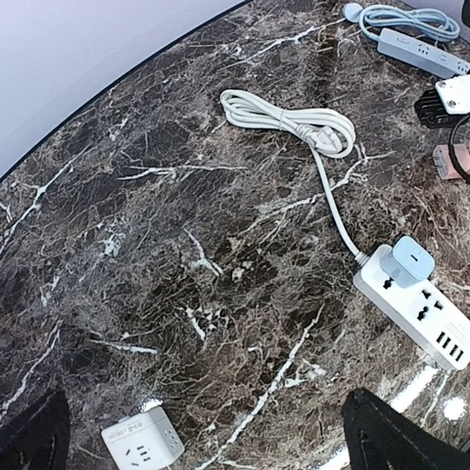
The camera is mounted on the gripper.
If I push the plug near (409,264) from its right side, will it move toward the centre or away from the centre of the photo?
toward the centre
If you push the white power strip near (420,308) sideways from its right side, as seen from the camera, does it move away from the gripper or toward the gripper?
toward the gripper
